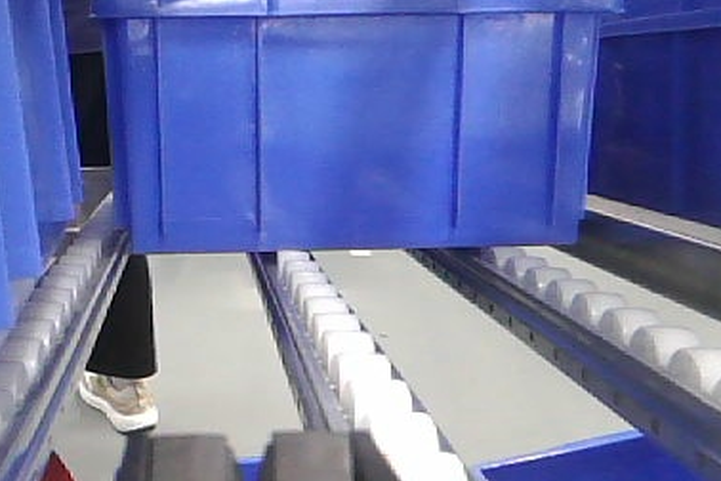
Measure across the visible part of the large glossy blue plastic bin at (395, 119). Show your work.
Real span ≈ 32.0 cm
Endpoints: (112, 125), (588, 115)
Span in the image = √((588 - 112)² + (125 - 115)²) = 476 px
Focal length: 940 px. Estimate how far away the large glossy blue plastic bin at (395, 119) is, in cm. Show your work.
Distance = focal length · real span / span in the image = 940 · 32.0 / 476 = 63.2 cm
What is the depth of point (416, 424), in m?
0.36
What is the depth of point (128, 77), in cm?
63.1
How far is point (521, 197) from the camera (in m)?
0.64
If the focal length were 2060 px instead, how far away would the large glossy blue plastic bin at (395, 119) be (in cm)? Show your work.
Distance = focal length · real span / span in the image = 2060 · 32.0 / 476 = 138.5 cm
